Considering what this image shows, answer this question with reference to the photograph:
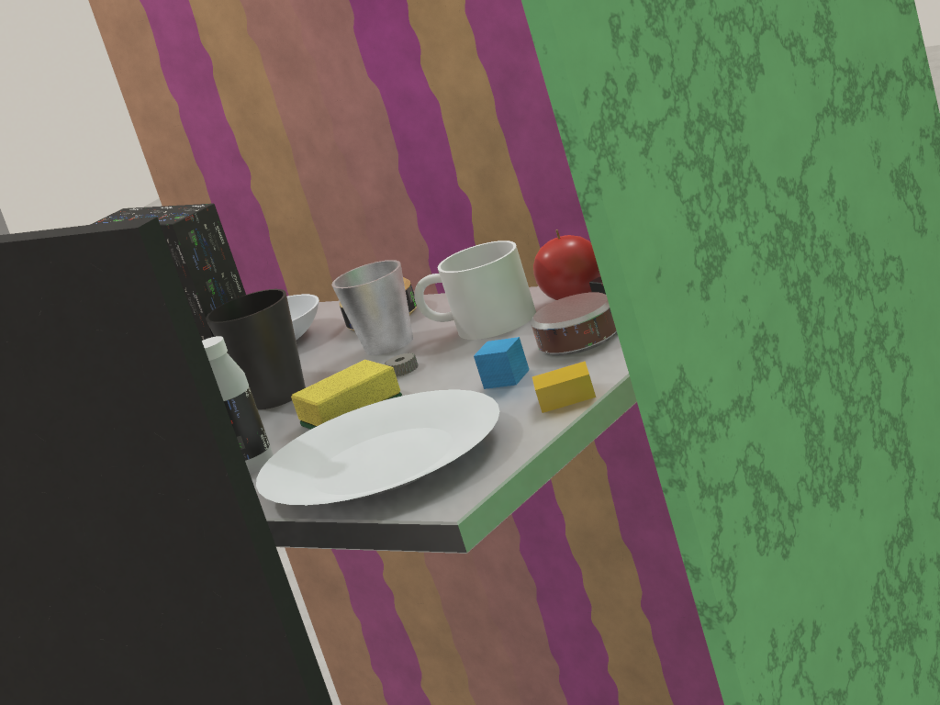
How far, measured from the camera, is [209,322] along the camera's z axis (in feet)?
6.693

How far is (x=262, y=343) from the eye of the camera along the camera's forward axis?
6.668 feet

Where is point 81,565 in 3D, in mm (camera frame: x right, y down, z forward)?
(-308, 169, 1564)

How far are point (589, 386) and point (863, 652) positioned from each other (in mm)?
343

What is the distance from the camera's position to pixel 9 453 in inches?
61.21

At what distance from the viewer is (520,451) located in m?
1.743

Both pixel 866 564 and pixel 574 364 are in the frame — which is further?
pixel 574 364

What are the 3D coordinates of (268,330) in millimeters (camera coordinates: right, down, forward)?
(-207, -23, 2030)

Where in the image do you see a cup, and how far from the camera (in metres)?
(376, 306), 2.097 metres

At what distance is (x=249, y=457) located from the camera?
188.7 centimetres

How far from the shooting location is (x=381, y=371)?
195.5 cm

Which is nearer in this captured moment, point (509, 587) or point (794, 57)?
point (794, 57)

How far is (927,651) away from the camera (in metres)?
1.779

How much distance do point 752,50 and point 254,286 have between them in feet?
4.585

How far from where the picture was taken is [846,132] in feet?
5.554

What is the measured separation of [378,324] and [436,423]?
27.8 cm

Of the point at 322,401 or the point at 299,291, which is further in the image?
the point at 299,291

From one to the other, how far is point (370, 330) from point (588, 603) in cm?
78.6
